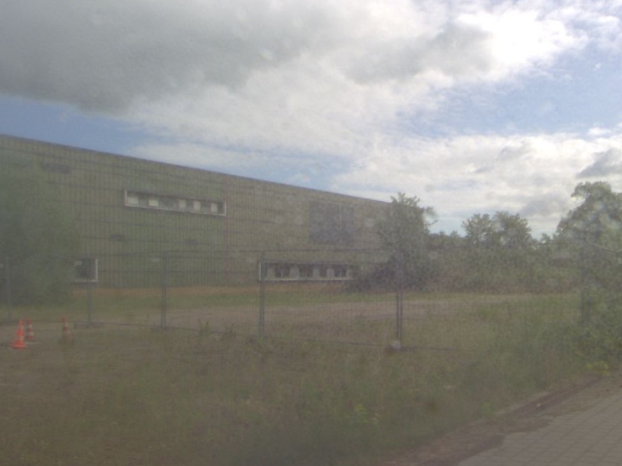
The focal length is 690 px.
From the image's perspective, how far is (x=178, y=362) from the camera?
1171cm

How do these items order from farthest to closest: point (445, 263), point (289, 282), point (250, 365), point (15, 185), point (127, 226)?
point (289, 282)
point (445, 263)
point (127, 226)
point (15, 185)
point (250, 365)

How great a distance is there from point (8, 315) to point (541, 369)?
65.8 ft

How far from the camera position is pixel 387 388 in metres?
7.85

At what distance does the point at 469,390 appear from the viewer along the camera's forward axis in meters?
7.96

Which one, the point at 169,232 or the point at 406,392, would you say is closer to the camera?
the point at 406,392

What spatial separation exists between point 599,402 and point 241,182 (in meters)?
58.2

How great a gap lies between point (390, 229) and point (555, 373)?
48.4 metres

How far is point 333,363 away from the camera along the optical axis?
11.4m

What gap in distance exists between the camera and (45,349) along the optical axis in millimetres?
13663

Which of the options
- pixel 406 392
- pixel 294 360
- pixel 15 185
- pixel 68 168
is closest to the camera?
pixel 406 392

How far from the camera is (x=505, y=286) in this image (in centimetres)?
5398

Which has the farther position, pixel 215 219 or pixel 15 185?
pixel 215 219

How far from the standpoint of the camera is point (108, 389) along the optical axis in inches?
361

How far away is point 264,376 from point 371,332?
7.83 m

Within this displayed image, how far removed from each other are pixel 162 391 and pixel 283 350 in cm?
432

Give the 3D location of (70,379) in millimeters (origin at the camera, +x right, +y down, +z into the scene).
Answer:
(-3359, 1995, 9922)

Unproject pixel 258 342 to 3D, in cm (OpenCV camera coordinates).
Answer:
(-97, 199, 1300)

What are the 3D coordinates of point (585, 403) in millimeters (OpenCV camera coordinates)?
(3119, 1865, 7474)

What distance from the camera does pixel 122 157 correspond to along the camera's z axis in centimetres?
5426

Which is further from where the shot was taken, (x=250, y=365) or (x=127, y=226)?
(x=127, y=226)

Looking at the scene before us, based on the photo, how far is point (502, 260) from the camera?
69312 mm

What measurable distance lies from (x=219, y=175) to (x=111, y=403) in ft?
180
